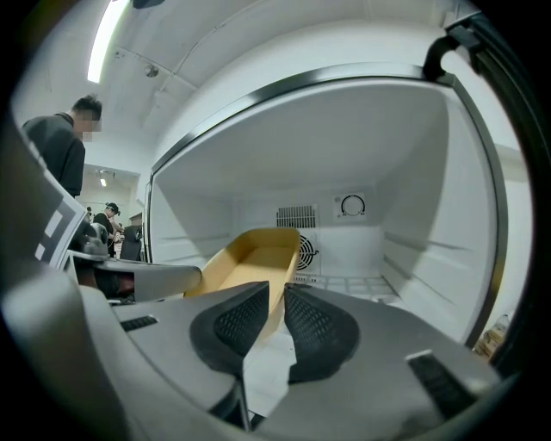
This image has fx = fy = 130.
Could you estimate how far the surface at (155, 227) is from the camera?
6.9 inches
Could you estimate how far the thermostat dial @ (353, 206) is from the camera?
9.1 inches
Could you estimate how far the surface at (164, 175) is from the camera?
6.3 inches
